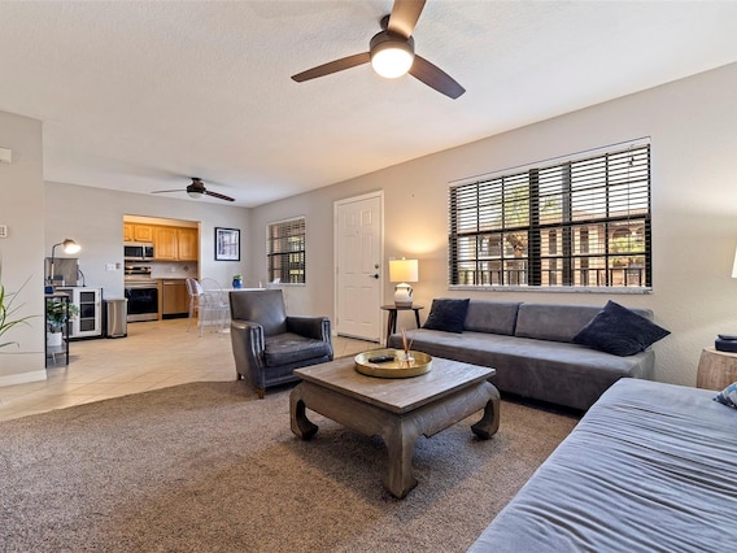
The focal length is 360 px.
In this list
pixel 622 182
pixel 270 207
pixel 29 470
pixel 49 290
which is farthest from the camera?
pixel 270 207

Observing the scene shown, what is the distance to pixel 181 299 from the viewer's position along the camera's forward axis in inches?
320

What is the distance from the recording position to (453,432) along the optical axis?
7.45 feet

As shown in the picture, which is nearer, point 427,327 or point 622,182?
point 622,182

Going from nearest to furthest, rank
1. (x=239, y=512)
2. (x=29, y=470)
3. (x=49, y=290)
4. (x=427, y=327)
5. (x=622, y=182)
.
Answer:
(x=239, y=512) → (x=29, y=470) → (x=622, y=182) → (x=427, y=327) → (x=49, y=290)

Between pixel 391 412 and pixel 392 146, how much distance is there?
336 centimetres

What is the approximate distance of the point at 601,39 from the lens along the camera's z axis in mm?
2310

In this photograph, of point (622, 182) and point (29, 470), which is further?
point (622, 182)

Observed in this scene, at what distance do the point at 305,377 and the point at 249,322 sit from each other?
4.25 feet

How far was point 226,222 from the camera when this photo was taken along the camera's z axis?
7.70 m

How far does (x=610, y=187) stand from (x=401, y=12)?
2.45 metres

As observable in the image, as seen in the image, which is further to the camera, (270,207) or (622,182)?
(270,207)

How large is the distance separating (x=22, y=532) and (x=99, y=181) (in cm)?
580

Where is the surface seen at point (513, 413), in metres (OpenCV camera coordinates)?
(1.04, 0.98, 2.59)

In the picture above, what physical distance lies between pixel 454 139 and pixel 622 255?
80.0 inches

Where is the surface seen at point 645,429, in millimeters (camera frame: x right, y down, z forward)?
(1001, 551, 1299)

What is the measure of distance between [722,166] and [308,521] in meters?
3.53

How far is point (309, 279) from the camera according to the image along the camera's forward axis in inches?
255

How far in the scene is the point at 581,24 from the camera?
218 centimetres

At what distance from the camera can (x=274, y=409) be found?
267 cm

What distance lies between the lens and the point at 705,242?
106 inches

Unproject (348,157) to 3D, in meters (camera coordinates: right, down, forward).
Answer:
(-0.26, -1.52, 4.66)

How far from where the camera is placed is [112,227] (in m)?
6.31
